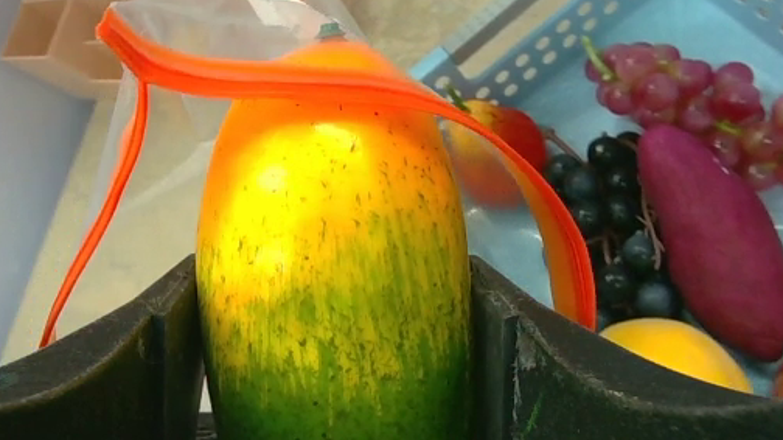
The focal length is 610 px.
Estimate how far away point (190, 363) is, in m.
0.121
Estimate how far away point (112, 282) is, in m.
0.537
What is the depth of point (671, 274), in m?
0.283
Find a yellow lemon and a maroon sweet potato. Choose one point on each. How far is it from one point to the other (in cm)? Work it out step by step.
Yellow lemon: pixel (670, 344), depth ≈ 24.4 cm
Maroon sweet potato: pixel (729, 263), depth ≈ 26.2 cm
Difference in the image plane ≈ 4.7 cm
Depth difference = 26.2 − 24.4 = 1.8 cm
Total distance = √(difference in the image plane² + depth difference²) = √(4.7² + 1.8²) = 5.0 cm
